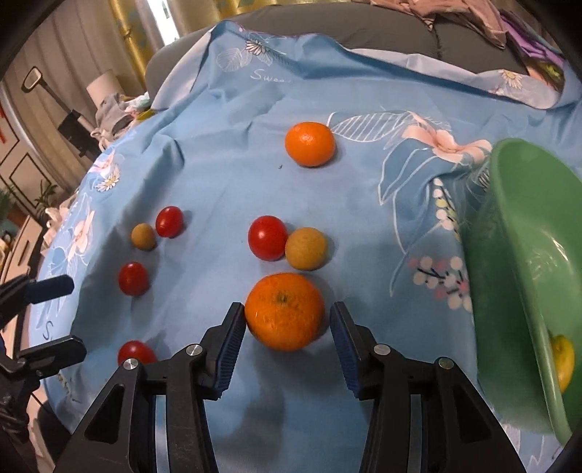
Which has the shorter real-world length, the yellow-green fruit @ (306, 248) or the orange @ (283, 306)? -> The yellow-green fruit
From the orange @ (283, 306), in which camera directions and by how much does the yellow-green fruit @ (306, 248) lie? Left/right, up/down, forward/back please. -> Right by 0.012 meters, up by 0.027 meters, forward by 0.031 meters
